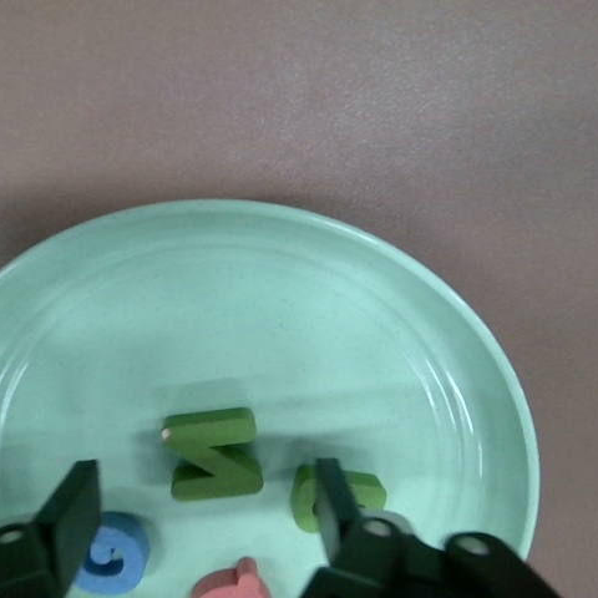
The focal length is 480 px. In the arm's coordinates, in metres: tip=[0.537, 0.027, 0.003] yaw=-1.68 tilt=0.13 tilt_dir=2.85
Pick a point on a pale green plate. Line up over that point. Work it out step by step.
Pale green plate: pixel (212, 287)
Going straight down, the gripper lands at: (206, 476)
Offset right in the picture ~ 0.003 m
Offset up in the picture ~ 0.065 m
Picture right, in the arm's axes = (cos(yaw), sin(yaw)) = (cos(-1.68), sin(-1.68)) = (-0.109, -0.994)
Picture up, in the arm's axes = (-sin(yaw), cos(yaw)) = (0.994, -0.109)
Move = offset right * picture right + offset up * picture up = 0.003 * (-0.109, -0.994) + 0.065 * (0.994, -0.109) = (0.064, -0.010) m
New position = tip + move = (0.537, 0.027) + (0.064, -0.010) = (0.601, 0.017) m
Distance to move = sqrt(0.064**2 + (-0.010)**2) = 0.065 m
Lined up before the move (within 0.02 m)? 0.065 >= 0.02, so no
